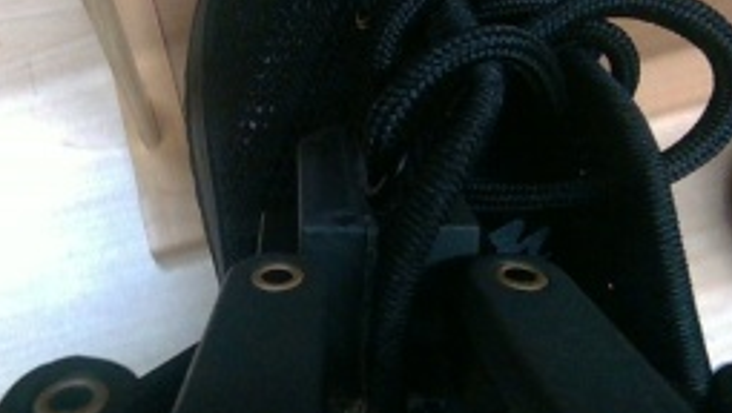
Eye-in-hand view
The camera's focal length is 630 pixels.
Question: Depth estimate for the rack leg near (113, 30), please. Use cm. Just the number.
Answer: 14.5

Question: Which is the more distant of the surface at (320, 397) and the surface at (529, 81)?
Answer: surface at (529, 81)

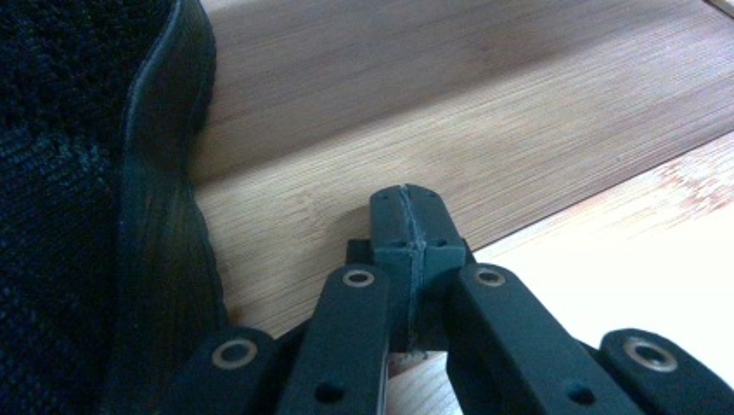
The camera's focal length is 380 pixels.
Question: Depth estimate for the bottom shelf board near (433, 111), please. Use cm. Just the number.
Answer: 14.0

Question: Which is the more distant of the surface at (360, 102) and the surface at (142, 76)?
Answer: surface at (360, 102)

